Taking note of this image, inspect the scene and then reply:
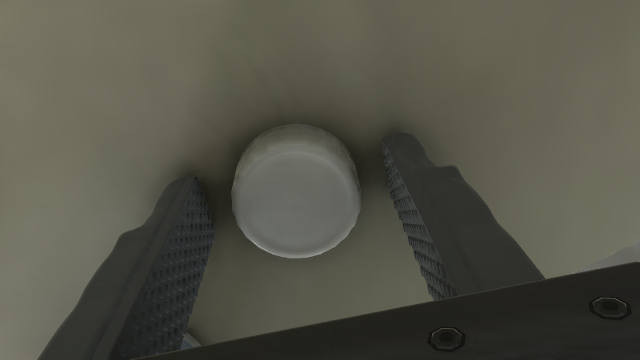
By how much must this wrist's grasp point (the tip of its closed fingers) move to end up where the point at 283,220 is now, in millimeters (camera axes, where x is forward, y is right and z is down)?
(-12, -4, 11)

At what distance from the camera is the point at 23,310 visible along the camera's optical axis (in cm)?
20.4

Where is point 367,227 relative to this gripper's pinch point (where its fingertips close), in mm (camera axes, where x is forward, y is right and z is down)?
(11, 26, 15)

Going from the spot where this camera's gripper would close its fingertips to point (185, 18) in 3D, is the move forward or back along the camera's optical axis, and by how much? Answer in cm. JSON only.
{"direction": "back", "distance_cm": 2.0}

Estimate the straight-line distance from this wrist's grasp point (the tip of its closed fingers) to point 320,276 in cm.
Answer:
4.0

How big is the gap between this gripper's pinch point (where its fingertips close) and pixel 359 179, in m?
0.023

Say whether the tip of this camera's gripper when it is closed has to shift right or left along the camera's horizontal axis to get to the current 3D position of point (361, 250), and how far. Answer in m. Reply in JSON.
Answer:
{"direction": "right", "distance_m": 0.024}

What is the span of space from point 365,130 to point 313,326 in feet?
0.377

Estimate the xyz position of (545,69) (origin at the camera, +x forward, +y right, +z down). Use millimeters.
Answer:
(177, 76, -37)

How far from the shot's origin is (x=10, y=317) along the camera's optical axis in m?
0.204

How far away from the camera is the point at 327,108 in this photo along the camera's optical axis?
179mm

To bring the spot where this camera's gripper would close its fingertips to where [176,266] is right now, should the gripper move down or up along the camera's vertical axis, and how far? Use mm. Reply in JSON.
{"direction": "down", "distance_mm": 21}

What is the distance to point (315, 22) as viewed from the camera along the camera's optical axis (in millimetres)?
168

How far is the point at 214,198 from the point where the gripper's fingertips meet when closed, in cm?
3.0

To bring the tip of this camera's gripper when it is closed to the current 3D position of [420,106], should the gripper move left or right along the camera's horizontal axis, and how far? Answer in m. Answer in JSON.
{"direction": "right", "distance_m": 0.043}

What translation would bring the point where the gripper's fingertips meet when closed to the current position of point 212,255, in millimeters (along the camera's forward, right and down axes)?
(12, -32, 26)

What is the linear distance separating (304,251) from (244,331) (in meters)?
0.055

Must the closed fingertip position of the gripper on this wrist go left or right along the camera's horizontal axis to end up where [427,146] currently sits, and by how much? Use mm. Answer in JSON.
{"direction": "right", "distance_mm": 46}

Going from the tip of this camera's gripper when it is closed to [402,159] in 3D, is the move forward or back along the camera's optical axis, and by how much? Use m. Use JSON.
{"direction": "back", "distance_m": 0.029}

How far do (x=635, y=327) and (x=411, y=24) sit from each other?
12.7 cm
